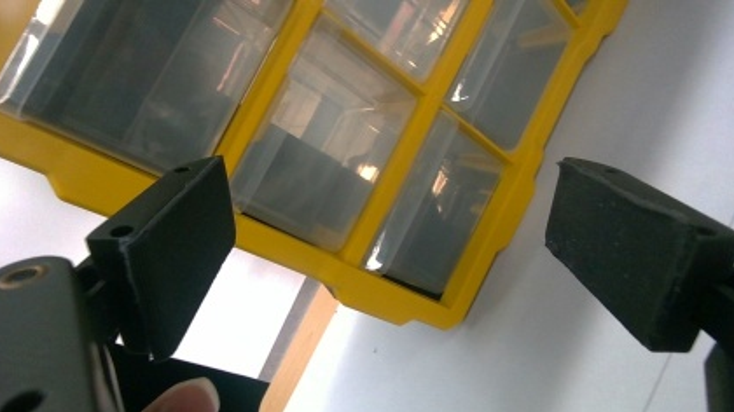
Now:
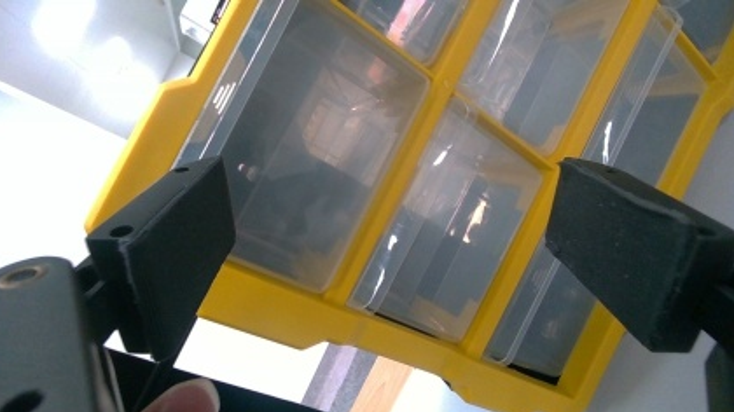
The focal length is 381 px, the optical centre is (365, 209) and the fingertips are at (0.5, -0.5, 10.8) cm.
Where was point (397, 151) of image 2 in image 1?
[264, 62]
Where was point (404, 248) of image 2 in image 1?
[272, 158]
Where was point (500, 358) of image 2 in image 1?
[378, 267]
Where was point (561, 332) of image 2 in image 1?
[443, 254]
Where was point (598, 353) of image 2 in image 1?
[473, 269]
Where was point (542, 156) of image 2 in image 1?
[417, 82]
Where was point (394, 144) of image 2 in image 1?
[259, 54]
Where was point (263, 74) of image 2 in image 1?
out of view
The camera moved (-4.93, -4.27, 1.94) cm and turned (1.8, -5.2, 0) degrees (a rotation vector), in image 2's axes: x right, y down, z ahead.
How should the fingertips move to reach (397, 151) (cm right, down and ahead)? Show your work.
Match in image 1: (264, 62)
Lens distortion: small
With the camera's turn undone = (264, 62) rotated by (-1.8, 5.2, 0) degrees = (301, 78)
Shift in x = 301 - 397 = -96 px
Pixels from centre = 301 - 365 = -64 px
Depth = (focal length × move right - pixels from centre × move ahead) / shift = (381 × (-4.93) - (-64) × 1.94) / (-96) = (-1878.33 - (-124.16)) / (-96) = -1754.17 / (-96) = 18.3 cm
Right of the camera = (x - centre x) × depth / focal length = (397 - 365) × 18.3 / 381 = 1.5 cm
Down from the camera = (y - centre y) × depth / focal length = (151 - 209) × 18.3 / 381 = -2.8 cm
Offset = (right, down, depth) - fingertips = (1.5, -2.8, 18.3) - (0.5, -0.5, 10.8) = (1.0, -2.3, 7.5) cm
Between the fingers? no
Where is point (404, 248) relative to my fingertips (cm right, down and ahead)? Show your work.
Match in image 1: (272, 158)
Lens distortion: small
With the camera's turn undone = (272, 158) rotated by (-1.8, 5.2, 0) degrees = (308, 171)
Shift in x = 308 - 404 = -96 px
Pixels from centre = 308 - 365 = -57 px
Depth = (focal length × move right - pixels from centre × move ahead) / shift = (381 × (-4.93) - (-57) × 1.94) / (-96) = (-1878.33 - (-110.58)) / (-96) = -1767.75 / (-96) = 18.4 cm
Right of the camera = (x - centre x) × depth / focal length = (404 - 365) × 18.4 / 381 = 1.9 cm
Down from the camera = (y - centre y) × depth / focal length = (248 - 209) × 18.4 / 381 = 1.9 cm
Offset = (right, down, depth) - fingertips = (1.9, 1.9, 18.4) - (0.5, -0.5, 10.8) = (1.4, 2.4, 7.6) cm
Between the fingers? no
